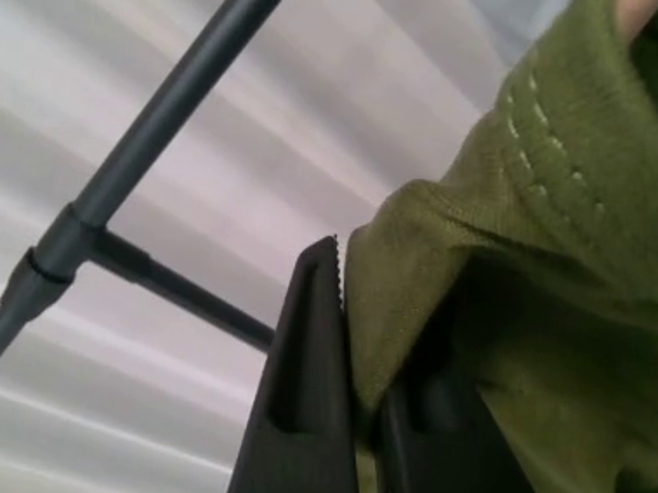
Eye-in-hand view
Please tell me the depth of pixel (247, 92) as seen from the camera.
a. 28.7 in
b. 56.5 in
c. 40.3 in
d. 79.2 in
c. 40.3 in
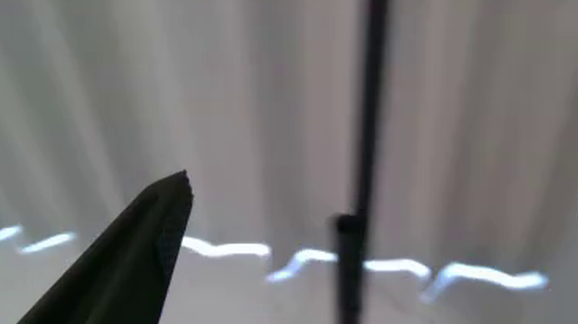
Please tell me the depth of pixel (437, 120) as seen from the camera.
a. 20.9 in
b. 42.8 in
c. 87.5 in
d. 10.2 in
b. 42.8 in
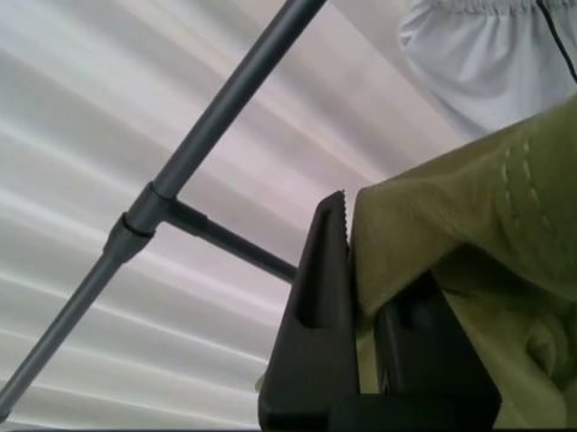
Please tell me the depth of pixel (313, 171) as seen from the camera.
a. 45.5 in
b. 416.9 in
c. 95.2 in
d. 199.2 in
a. 45.5 in
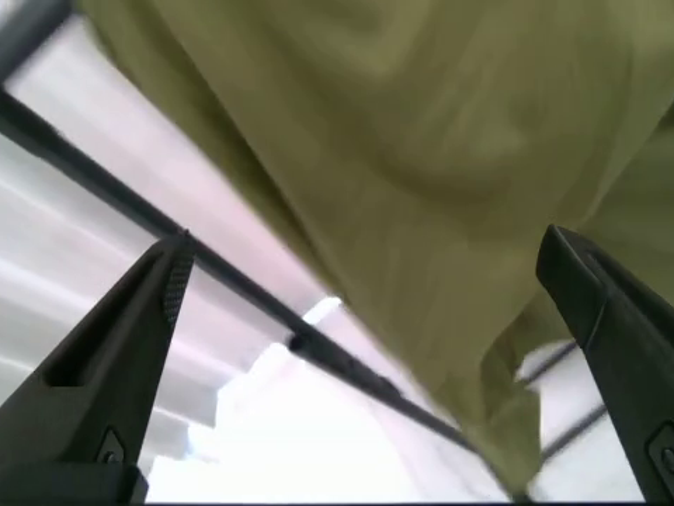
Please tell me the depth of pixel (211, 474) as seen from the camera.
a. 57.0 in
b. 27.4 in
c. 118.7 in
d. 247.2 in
a. 57.0 in
